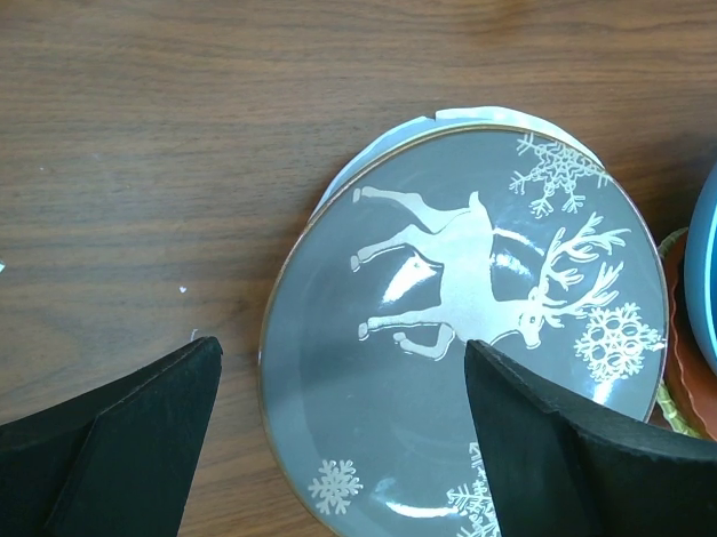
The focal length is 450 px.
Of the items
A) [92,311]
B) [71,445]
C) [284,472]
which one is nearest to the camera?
[71,445]

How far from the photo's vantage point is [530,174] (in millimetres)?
208

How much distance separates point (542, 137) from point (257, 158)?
148 mm

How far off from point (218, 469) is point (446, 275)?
0.174m

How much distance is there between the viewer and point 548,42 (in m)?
0.288

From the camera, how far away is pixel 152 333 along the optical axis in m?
0.243

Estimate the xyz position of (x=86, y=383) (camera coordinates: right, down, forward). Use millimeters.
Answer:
(-145, 61, 237)

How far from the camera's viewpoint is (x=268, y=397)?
18.5 cm

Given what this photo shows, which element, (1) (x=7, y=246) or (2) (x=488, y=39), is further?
(2) (x=488, y=39)

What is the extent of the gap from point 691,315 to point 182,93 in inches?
12.19

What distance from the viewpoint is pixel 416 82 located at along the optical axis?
0.268 meters

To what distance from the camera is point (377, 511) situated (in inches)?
8.16

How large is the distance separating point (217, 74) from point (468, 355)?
7.81 inches

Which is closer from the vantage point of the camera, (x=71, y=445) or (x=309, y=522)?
(x=71, y=445)

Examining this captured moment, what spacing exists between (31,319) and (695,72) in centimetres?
45.7

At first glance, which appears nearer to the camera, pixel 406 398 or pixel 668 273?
pixel 406 398

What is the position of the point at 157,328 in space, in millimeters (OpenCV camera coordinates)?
(-110, 33, 244)

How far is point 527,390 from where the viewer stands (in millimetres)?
96

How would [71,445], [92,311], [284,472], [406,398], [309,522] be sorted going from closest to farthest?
[71,445] → [284,472] → [406,398] → [92,311] → [309,522]

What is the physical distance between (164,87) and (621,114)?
29.5cm

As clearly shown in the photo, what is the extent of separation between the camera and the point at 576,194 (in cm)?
21.5

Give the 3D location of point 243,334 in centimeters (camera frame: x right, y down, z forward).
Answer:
(-6.6, 3.8, 25.6)

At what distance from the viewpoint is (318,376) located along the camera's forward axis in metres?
0.195
